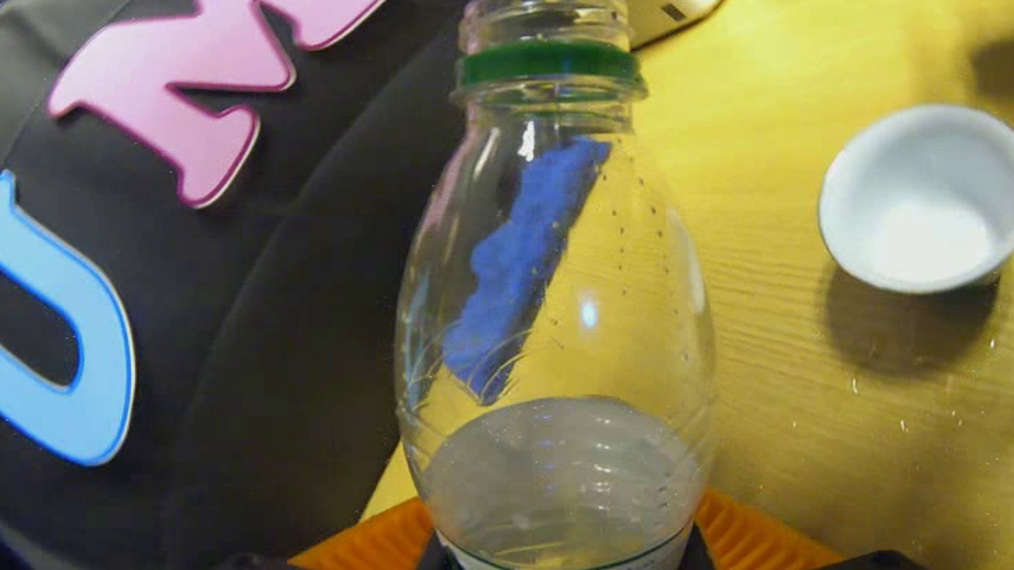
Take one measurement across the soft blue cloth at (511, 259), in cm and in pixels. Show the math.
Physical span ≈ 1.2 cm
Endpoints: (477, 244), (550, 276)
Apparent span = √((550 − 477)² + (276 − 244)²) = 80 px
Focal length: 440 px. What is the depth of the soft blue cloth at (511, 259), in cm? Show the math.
Distance = focal length × physical span / apparent span = 440 × 1.2 / 80 = 6.6 cm
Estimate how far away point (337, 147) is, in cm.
39.8
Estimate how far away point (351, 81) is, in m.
0.389
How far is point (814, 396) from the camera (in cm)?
16.0
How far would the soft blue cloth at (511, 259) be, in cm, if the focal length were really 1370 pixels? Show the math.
Distance = focal length × physical span / apparent span = 1370 × 1.2 / 80 = 20.6 cm
